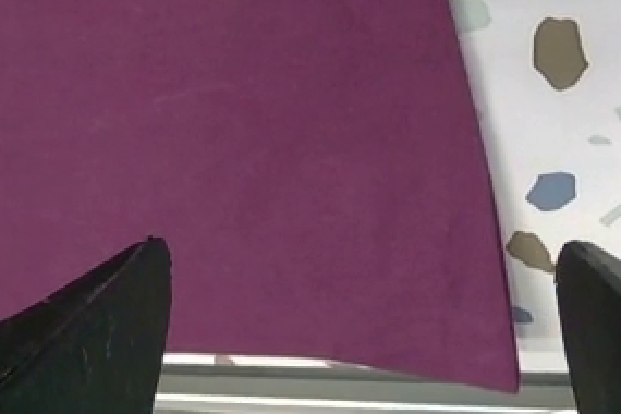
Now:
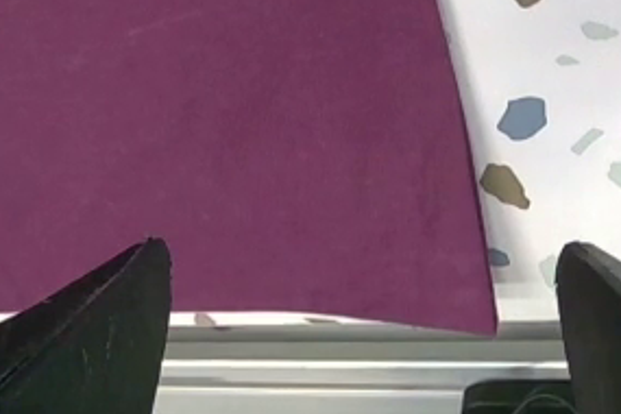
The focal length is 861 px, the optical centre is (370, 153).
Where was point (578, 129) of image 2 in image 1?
[608, 203]
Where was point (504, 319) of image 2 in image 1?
[525, 370]
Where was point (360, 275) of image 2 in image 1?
[382, 329]
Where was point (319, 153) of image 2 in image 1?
[344, 217]
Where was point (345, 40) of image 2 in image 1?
[374, 115]
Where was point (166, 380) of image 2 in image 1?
[184, 412]
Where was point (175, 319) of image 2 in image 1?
[194, 358]
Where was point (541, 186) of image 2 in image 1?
hidden
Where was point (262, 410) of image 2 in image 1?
out of view
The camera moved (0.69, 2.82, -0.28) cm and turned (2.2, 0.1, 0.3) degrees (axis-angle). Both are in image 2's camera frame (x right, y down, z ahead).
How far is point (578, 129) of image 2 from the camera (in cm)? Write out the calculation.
Match in image 1: (608, 203)
Lens distortion: small
With the camera's turn undone = (608, 203) rotated by (-2.2, -0.1, -0.3) degrees = (607, 235)
Parallax in y = 235 - 129 = 106 px
Pixels from centre = 235 - 153 = 82 px
Depth = (focal length · move down - pixels from centre · move ahead) / parallax = (861 · 2.82 - 82 · (-0.28)) / 106 = (2428.02 - (-22.96)) / 106 = 2450.98 / 106 = 23.1 cm
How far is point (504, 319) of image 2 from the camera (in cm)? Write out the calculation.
Match in image 1: (525, 370)
Lens distortion: small
With the camera's turn undone = (525, 370) rotated by (-2.2, -0.1, -0.3) degrees = (526, 405)
Parallax in y = 405 - 319 = 86 px
Pixels from centre = 405 - 153 = 252 px
Depth = (focal length · move down - pixels from centre · move ahead) / parallax = (861 · 2.82 - 252 · (-0.28)) / 86 = (2428.02 - (-70.56)) / 86 = 2498.58 / 86 = 29.1 cm
